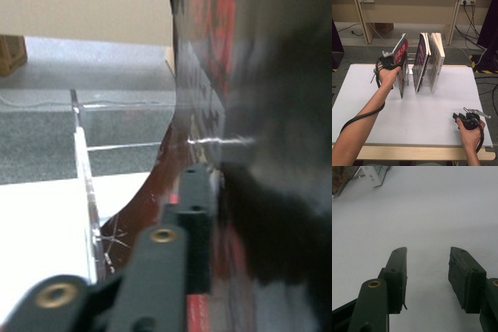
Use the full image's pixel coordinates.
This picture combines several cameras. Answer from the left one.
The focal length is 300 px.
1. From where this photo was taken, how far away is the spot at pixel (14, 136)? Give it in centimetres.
The depth is 134.1 cm.
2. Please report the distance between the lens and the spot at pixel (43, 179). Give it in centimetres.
Looks like 120.1 cm.
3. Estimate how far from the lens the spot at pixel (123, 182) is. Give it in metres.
Somewhere near 0.362 m.
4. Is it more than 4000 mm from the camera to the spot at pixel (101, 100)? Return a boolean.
false
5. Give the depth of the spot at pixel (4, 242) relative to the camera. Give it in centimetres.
Roughly 28.1 cm.
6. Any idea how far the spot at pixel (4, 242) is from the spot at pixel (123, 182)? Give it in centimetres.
It's about 13.2 cm.
